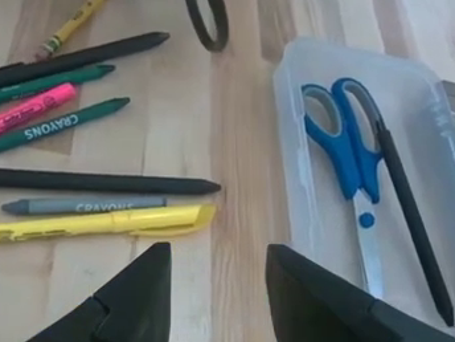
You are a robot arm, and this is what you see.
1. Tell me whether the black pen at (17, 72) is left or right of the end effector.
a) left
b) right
a
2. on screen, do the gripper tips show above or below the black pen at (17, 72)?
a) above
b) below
b
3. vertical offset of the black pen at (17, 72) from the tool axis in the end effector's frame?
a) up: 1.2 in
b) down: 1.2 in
a
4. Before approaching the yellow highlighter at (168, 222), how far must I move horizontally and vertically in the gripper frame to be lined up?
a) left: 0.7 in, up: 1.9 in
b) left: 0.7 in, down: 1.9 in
b
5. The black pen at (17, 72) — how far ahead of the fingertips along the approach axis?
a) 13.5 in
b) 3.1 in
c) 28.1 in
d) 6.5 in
d
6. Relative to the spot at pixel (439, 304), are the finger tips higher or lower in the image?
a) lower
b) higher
b
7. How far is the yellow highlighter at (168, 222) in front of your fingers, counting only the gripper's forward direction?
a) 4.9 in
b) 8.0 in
a
